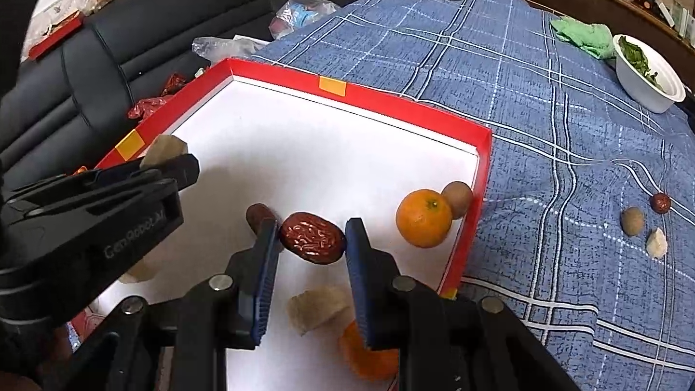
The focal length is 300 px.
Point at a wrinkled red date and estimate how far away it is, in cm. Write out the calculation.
Pixel: (308, 235)
Edges: (302, 258), (322, 218)
Size in pixels = √((322 − 302)² + (258 − 218)²) = 45 px
Physical size ≈ 1.7 cm
Depth = focal length × physical size / size in pixels = 300 × 1.7 / 45 = 11.3 cm
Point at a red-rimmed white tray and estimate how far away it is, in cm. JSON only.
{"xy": [284, 139], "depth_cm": 22.2}
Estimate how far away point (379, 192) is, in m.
0.180
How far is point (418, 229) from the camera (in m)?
0.139
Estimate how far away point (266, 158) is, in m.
0.211
